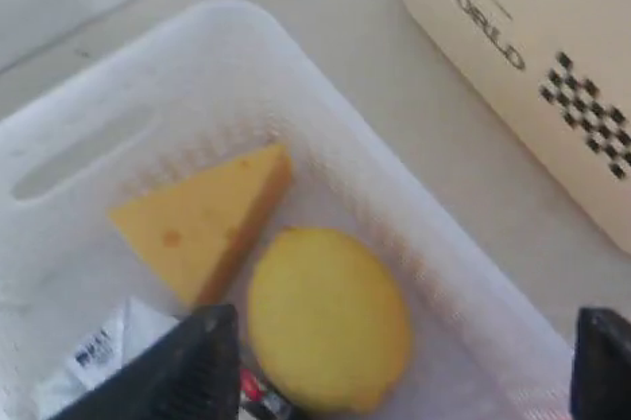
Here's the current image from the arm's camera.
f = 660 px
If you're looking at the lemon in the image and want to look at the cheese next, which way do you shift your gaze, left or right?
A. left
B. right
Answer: A. left
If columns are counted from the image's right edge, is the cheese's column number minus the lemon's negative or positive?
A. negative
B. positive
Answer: B. positive
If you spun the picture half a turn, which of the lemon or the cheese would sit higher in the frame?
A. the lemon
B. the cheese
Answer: A. the lemon
